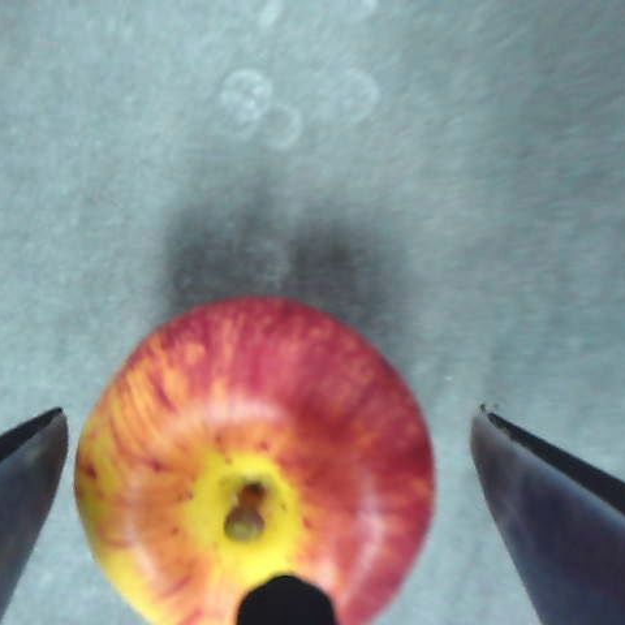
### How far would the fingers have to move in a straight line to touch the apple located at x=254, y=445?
0.025 m

